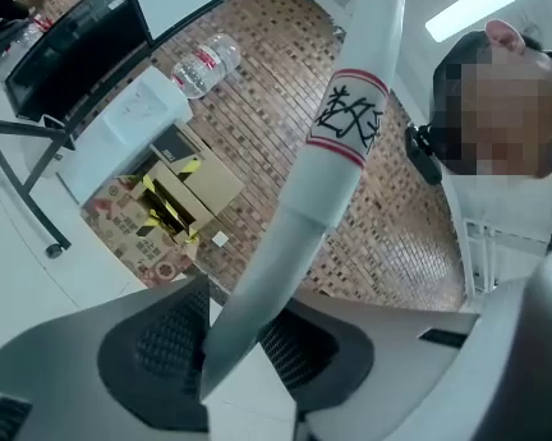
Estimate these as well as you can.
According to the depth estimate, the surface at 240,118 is 117.6 centimeters from the camera.
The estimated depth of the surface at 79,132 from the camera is 81.4 centimeters.
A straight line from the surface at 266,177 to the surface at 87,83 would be 147.3 centimeters long.
